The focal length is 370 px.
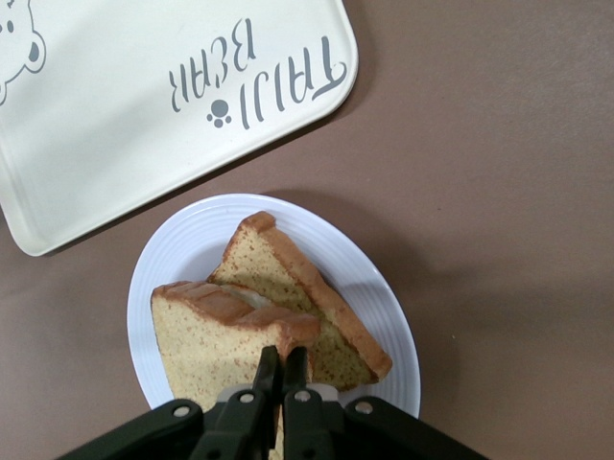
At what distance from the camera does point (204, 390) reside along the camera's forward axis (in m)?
0.180

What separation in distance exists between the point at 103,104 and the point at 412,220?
266mm

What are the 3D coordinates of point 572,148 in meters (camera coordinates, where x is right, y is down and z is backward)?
(0.132, -0.042, -0.184)

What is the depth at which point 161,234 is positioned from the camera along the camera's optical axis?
0.258 metres

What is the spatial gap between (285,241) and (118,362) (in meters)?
0.240

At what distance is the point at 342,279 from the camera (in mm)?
206

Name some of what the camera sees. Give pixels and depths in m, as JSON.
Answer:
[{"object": "tray", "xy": [126, 106], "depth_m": 0.295}, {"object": "plate", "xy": [380, 316], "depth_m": 0.200}]

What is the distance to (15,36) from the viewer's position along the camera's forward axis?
33.7 cm

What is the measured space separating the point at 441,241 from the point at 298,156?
0.104 meters

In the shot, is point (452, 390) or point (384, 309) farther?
point (452, 390)

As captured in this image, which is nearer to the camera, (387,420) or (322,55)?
(387,420)

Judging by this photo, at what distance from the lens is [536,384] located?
0.674ft

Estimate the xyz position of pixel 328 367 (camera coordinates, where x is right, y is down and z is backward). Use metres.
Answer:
(0.010, 0.073, -0.199)

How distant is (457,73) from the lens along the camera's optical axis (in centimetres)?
20.0

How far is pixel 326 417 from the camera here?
111 millimetres

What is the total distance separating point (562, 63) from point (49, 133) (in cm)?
39.6

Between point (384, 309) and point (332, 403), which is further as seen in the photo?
point (384, 309)

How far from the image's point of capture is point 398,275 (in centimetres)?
22.8
